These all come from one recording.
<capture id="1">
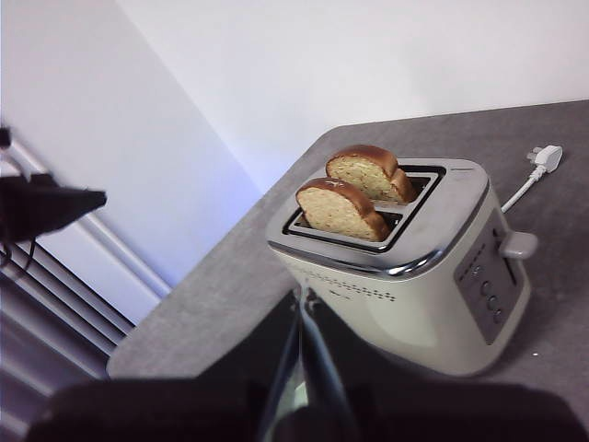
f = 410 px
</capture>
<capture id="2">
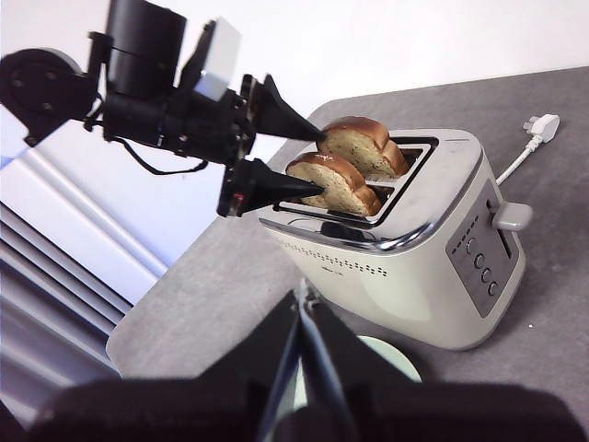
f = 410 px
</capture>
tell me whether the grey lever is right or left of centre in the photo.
Right
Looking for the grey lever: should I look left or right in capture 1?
Right
